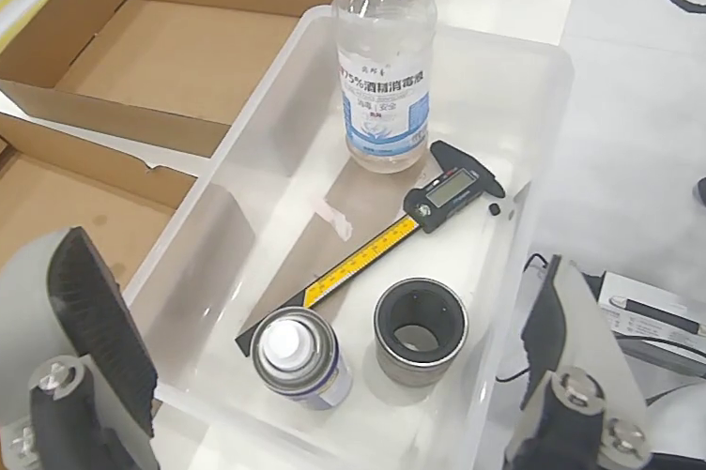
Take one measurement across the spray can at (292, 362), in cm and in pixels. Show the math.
True span ≈ 4.0 cm
Opposite edges: (259, 374), (338, 346)
Span in the image = √((338 - 259)² + (374 - 346)²) = 84 px
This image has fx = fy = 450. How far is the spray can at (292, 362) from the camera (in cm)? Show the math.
Depth = focal length · true span / span in the image = 450 · 4.0 / 84 = 21.4 cm
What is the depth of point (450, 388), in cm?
29.2
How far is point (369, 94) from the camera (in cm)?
29.4
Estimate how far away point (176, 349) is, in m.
0.305
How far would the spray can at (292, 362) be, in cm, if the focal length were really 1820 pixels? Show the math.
Depth = focal length · true span / span in the image = 1820 · 4.0 / 84 = 86.7 cm
